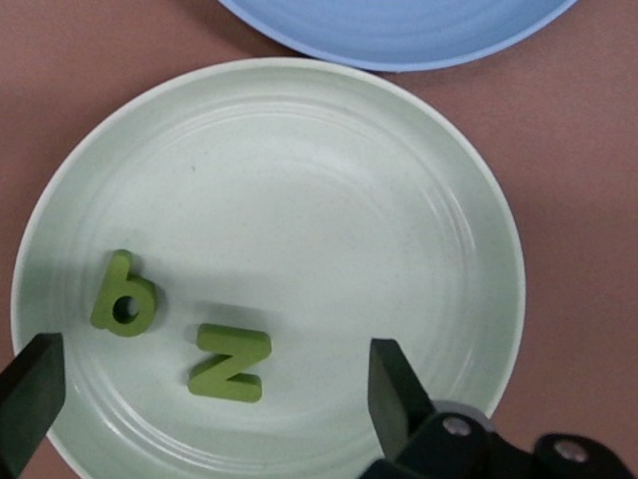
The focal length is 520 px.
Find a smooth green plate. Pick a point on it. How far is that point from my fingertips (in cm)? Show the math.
Where the fingertips would meet: pixel (217, 362), depth ≈ 16.4 cm
Smooth green plate: pixel (460, 241), depth ≈ 21.4 cm
Forward = object depth − fingertip depth = 21.4 − 16.4 = 5.0 cm
Right of the fingertips ≈ 9.8 cm
Down from the fingertips ≈ -3.1 cm
Straight-line distance = √(forward² + right² + down²) = √(5.0² + 9.8² + (-3.1)²) = 11.4 cm
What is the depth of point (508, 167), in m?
0.22
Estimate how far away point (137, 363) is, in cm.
21.9
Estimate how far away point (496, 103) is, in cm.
21.8
